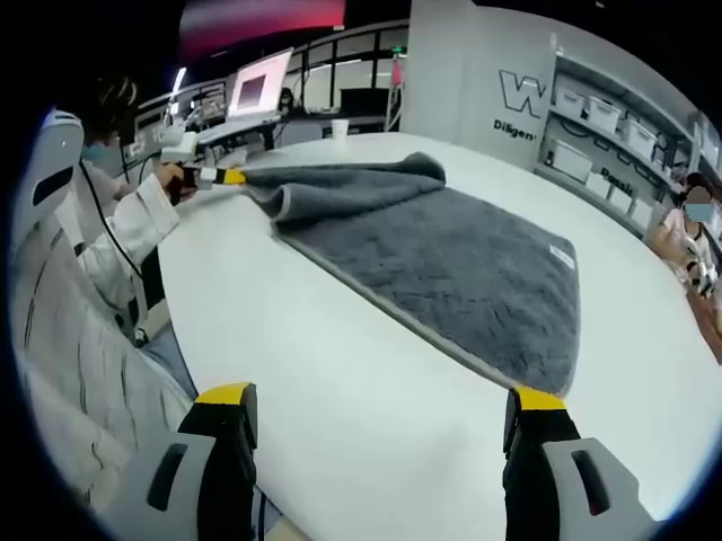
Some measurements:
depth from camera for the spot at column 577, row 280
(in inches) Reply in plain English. Measured from the camera, the spot at column 577, row 280 is 10.2 inches away.
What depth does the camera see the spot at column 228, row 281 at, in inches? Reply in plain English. The spot at column 228, row 281 appears at a camera distance of 8.9 inches.
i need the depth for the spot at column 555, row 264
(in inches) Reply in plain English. Relative to the camera, the spot at column 555, row 264 sits at a depth of 10.9 inches.
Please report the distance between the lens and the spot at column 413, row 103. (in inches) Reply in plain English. From the viewpoint of this photo, the spot at column 413, row 103 is 91.1 inches away.
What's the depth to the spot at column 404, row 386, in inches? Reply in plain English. The z-distance from the camera to the spot at column 404, row 386 is 6.3 inches.
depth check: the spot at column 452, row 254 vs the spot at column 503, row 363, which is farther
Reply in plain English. Of the spot at column 452, row 254 and the spot at column 503, row 363, the one with the larger depth is the spot at column 452, row 254.
